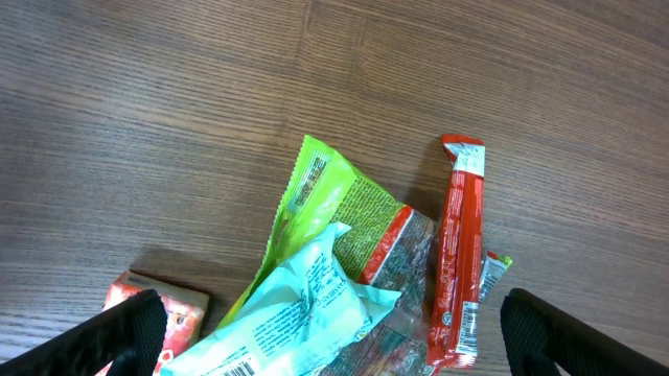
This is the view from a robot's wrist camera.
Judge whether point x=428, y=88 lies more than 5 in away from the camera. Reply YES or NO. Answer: YES.
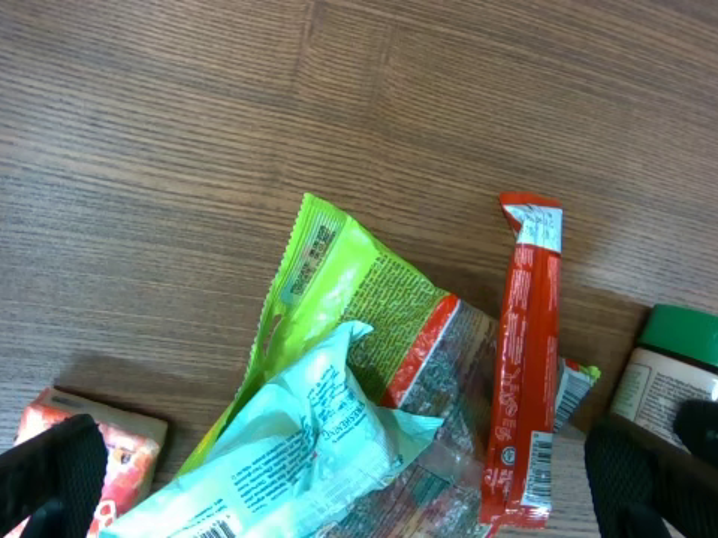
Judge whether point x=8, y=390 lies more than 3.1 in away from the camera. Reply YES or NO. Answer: YES.
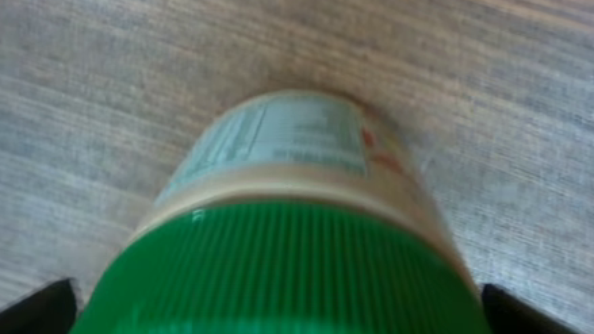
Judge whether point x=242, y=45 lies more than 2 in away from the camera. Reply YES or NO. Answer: YES.
